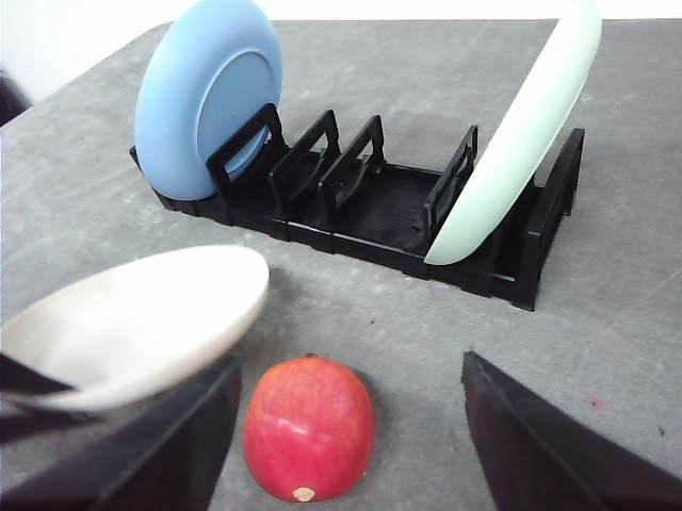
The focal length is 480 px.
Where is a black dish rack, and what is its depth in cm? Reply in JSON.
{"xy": [373, 202], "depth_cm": 45.9}
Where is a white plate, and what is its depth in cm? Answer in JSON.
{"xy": [128, 318], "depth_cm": 38.4}
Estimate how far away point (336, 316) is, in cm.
38.6
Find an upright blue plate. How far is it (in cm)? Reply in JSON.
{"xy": [209, 95], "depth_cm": 40.3}
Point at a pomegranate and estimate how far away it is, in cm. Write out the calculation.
Pixel: (310, 428)
Opposite edges: (243, 428), (374, 428)
Apparent size = 374 - 243 = 131 px
Real size ≈ 7.4 cm
Distance = focal length * real size / apparent size = 480 * 7.4 / 131 = 27.1 cm
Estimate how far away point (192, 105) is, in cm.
39.2
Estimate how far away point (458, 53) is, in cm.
63.2
